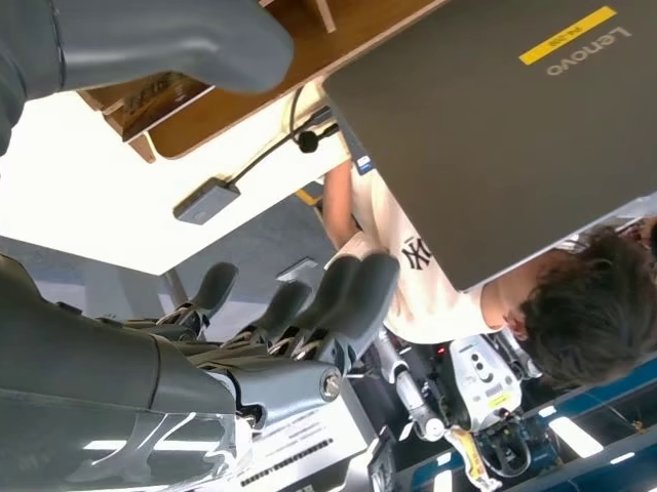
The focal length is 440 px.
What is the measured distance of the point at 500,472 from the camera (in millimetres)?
2003

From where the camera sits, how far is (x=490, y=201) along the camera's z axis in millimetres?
327

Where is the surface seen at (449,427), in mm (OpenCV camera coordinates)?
(530, 807, 1985)

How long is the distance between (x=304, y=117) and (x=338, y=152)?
4.83 inches

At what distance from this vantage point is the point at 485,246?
1.032 feet

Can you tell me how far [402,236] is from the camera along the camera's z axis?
97.6 cm

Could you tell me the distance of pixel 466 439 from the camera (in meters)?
2.001

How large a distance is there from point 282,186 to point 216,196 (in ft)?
0.391

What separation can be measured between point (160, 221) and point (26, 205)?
0.160 meters

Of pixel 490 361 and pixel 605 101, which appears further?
pixel 490 361

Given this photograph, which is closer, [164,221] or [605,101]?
[605,101]

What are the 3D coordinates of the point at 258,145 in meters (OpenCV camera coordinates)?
(-0.079, -0.113, 0.493)

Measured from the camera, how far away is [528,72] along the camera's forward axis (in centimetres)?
36.3

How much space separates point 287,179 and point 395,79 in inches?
9.16

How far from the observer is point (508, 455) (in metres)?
2.025

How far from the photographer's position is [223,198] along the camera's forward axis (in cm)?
52.9

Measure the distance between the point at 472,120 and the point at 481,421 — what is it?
1908 millimetres

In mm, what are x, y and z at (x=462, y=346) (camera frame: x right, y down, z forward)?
(595, 453, 2021)

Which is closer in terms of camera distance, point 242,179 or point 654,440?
point 242,179

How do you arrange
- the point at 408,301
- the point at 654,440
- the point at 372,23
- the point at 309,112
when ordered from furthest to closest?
the point at 654,440, the point at 408,301, the point at 309,112, the point at 372,23

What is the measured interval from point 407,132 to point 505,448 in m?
2.065

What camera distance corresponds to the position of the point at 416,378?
6.665 feet

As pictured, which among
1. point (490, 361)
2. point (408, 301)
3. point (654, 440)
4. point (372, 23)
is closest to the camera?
point (372, 23)
